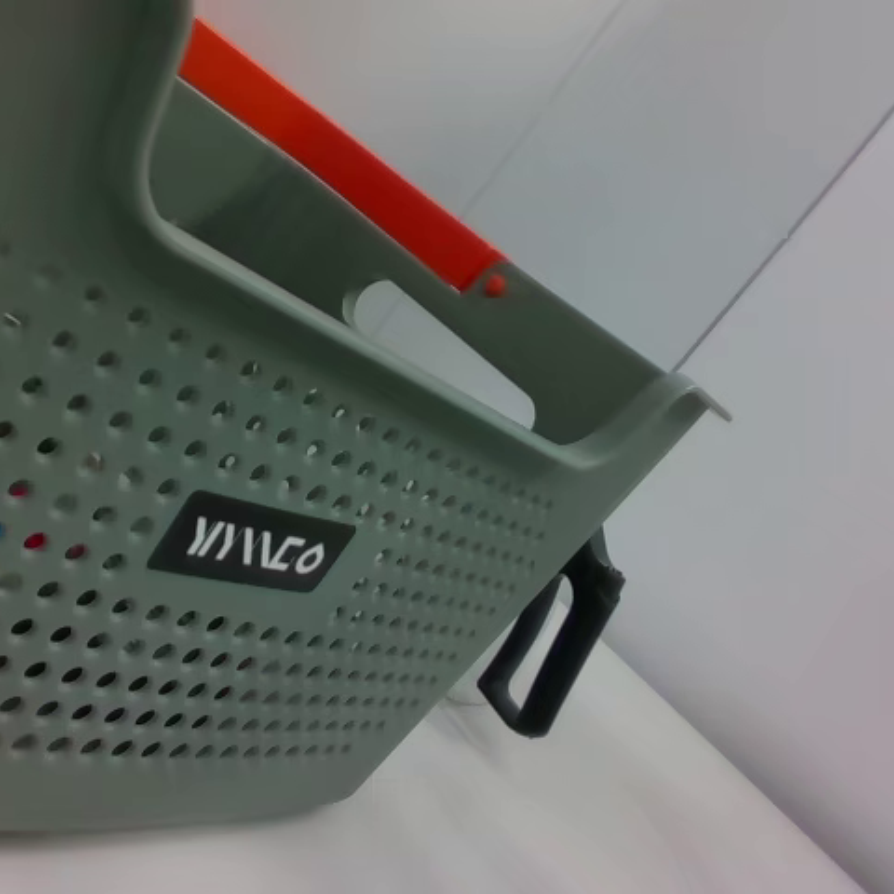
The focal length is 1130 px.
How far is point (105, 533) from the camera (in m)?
0.230
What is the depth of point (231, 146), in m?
0.489
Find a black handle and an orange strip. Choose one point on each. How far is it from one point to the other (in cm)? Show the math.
Black handle: at (598, 582), depth ≈ 52.8 cm
Orange strip: at (218, 69), depth ≈ 47.0 cm
Offset across the image ≈ 27.8 cm
Depth offset = 52.8 - 47.0 = 5.8 cm
Distance = √(offset across the image² + depth offset²) = √(27.8² + 5.8²) = 28.4 cm
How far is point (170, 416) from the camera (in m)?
0.220
